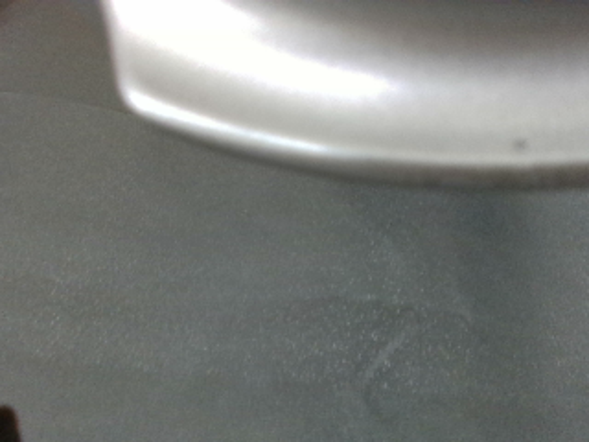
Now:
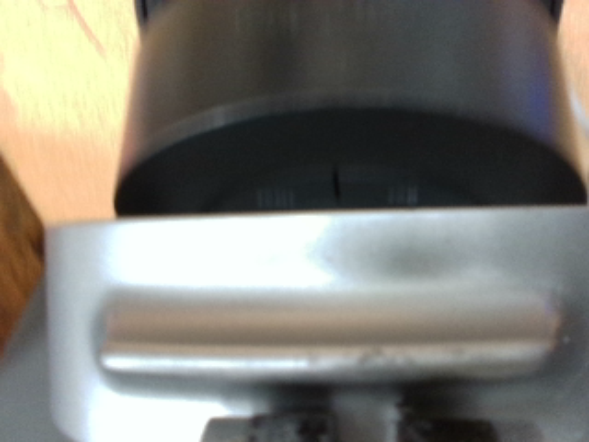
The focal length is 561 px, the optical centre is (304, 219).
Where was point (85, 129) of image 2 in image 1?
out of view
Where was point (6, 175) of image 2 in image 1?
out of view
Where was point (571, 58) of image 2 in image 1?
out of view
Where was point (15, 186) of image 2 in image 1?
out of view
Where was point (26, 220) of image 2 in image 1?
out of view
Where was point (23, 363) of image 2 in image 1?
out of view
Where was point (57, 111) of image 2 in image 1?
out of view
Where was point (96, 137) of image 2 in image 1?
out of view
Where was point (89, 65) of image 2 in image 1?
out of view
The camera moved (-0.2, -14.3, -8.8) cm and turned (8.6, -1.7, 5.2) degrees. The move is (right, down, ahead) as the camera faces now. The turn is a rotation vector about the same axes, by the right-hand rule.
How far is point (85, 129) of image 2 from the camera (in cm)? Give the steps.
Same point in image 1: out of view, so can't triangulate
Depth: about 53.2 cm
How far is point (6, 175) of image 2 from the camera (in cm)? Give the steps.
Same point in image 1: out of view, so can't triangulate
Depth: about 56.6 cm
